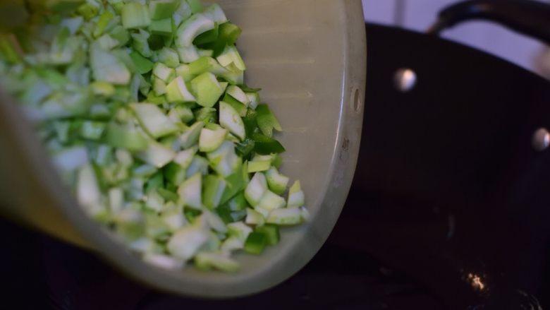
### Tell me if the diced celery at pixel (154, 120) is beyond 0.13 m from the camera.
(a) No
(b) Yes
b

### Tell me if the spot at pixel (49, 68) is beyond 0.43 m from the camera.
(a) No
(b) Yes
a

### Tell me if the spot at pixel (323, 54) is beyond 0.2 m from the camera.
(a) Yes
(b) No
a

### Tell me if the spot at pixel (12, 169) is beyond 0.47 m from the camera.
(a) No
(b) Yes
a

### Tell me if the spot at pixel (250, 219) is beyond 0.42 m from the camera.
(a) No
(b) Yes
a

